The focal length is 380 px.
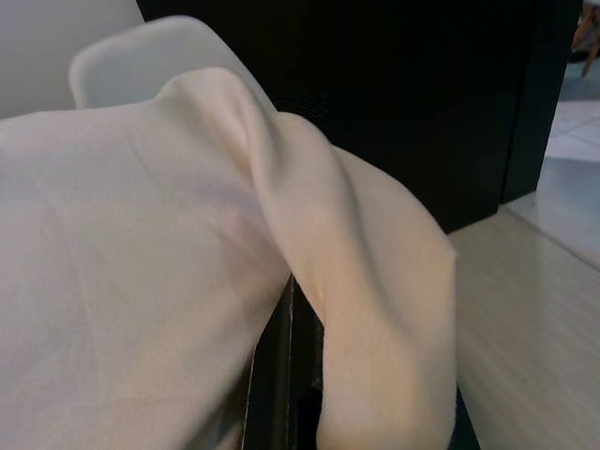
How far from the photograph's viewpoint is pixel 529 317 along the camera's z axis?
2.987 feet

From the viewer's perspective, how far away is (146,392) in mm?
73

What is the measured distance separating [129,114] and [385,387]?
0.381ft

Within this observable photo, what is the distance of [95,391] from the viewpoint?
74 mm

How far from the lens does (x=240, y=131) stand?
0.387 ft

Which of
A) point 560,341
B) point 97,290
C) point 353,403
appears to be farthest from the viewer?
point 560,341

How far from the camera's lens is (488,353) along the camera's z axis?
0.868 m

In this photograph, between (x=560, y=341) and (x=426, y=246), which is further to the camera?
(x=560, y=341)

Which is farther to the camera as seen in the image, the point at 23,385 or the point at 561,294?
the point at 561,294

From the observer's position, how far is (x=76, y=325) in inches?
3.19

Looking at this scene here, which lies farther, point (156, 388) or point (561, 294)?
point (561, 294)

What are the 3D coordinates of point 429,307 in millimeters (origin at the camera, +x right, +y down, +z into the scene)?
(25, 17, 73)

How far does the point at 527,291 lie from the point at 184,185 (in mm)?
1066

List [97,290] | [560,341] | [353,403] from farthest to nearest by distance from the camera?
1. [560,341]
2. [97,290]
3. [353,403]

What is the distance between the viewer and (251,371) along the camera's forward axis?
0.069 meters

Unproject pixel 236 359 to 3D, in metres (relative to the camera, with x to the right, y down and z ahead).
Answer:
(-0.013, 0.029, 0.079)

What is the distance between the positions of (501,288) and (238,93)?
1039 millimetres

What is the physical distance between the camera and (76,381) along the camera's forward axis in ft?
0.248

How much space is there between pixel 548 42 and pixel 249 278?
1.100 meters

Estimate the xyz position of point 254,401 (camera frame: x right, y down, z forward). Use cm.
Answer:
(-0.8, 3.1, 6.4)

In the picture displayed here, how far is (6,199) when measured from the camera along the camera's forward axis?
11.1 centimetres

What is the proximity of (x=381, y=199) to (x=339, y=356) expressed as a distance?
52 mm

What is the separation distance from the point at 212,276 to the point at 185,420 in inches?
1.27
